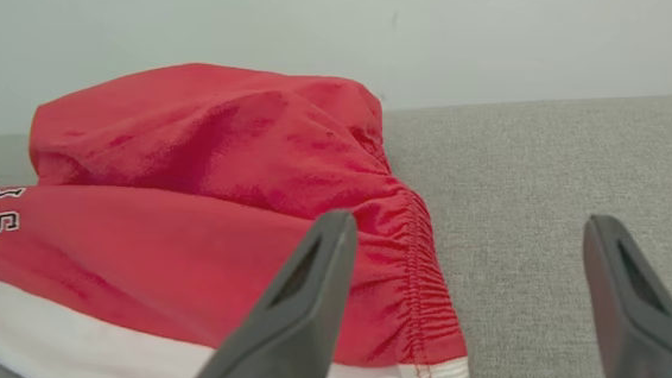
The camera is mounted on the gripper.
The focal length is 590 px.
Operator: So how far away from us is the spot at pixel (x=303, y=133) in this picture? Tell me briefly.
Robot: Its depth is about 0.233 m.
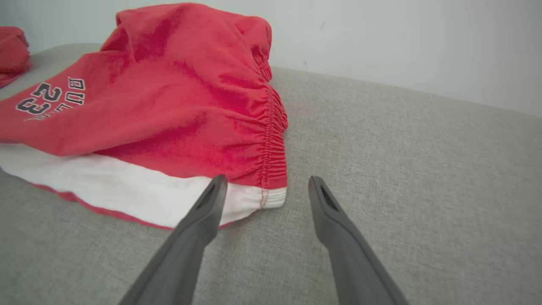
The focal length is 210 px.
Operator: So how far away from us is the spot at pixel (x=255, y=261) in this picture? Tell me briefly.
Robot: Its depth is about 0.125 m.
